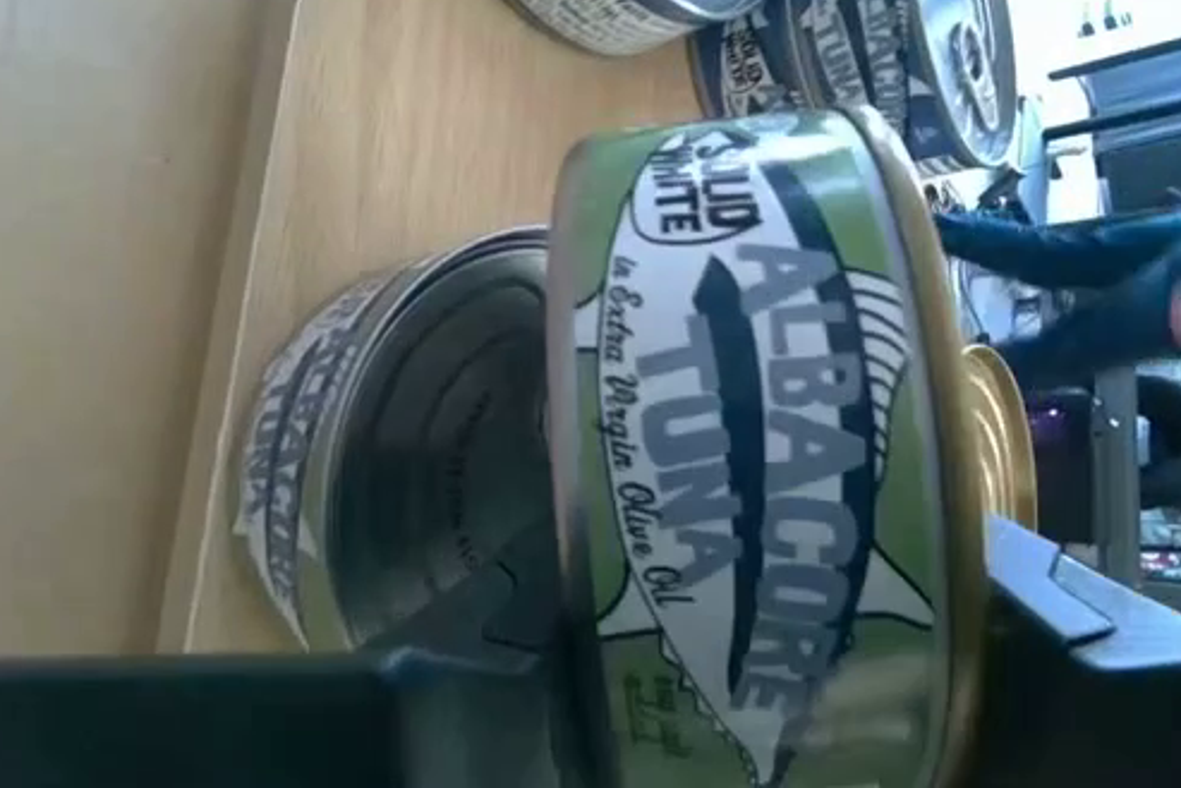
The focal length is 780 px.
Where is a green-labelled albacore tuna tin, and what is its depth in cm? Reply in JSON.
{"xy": [765, 456], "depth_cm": 6.5}
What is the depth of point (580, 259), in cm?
7.2
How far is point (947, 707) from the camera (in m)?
0.066
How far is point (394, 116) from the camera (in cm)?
14.3
